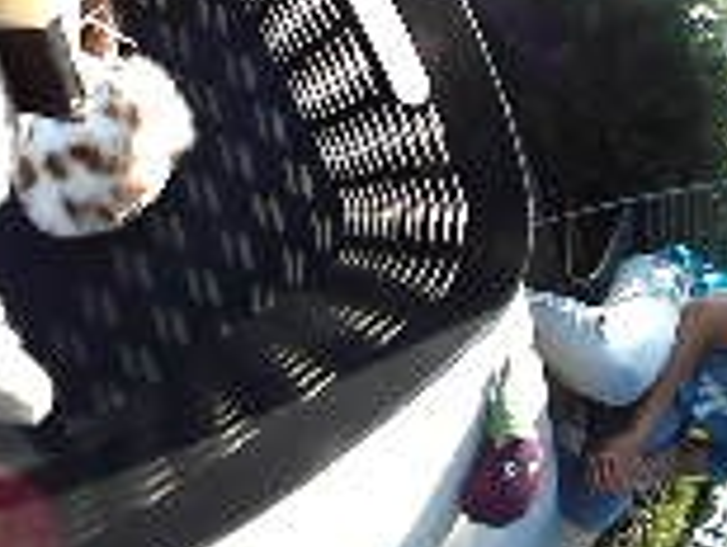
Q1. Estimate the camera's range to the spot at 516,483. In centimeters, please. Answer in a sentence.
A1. It's roughly 36.5cm from the lens.

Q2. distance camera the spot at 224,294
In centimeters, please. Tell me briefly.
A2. About 21.3cm.

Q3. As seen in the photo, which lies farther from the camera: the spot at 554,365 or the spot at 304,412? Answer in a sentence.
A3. The spot at 554,365 is more distant.

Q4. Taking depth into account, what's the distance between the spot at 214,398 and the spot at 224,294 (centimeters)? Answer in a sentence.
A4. My estimate is 7.5cm.

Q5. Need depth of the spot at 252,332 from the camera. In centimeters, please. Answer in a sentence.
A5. I'd estimate 20.3cm.

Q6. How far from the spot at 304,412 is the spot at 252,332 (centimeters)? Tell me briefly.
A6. About 8.4cm.

